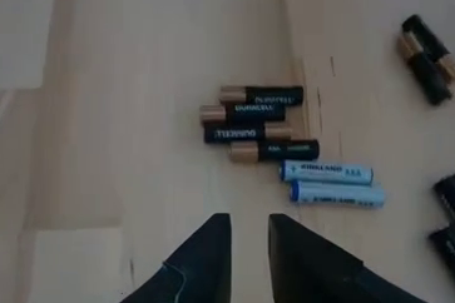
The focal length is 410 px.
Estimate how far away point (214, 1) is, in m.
0.24
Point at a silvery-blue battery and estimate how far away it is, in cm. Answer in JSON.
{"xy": [298, 170], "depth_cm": 19.3}
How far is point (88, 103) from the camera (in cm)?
21.6
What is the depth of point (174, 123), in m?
0.21
